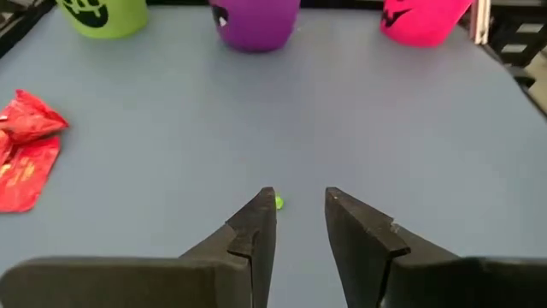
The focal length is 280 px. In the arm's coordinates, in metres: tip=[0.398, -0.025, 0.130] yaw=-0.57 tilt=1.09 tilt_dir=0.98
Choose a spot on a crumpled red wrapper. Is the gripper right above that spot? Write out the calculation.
Crumpled red wrapper: pixel (25, 154)
Where the gripper would land: (282, 300)
Offset right in the picture ≈ -0.253 m
Offset up in the picture ≈ 0.124 m
Picture right, in the arm's axes = (cos(yaw), sin(yaw)) = (cos(-0.57), sin(-0.57)) = (0.842, -0.540)
Picture up, in the arm's axes = (-sin(yaw), cos(yaw)) = (0.540, 0.842)
Move = offset right * picture right + offset up * picture up = -0.253 * (0.842, -0.540) + 0.124 * (0.540, 0.842) = (-0.146, 0.241) m
Goal = tip + move = (0.398, -0.025) + (-0.146, 0.241) = (0.252, 0.216) m
Length of the move = sqrt((-0.146)^2 + 0.241^2) = 0.282 m
Lined up (within 0.02 m)? 0.282 >= 0.02, so no
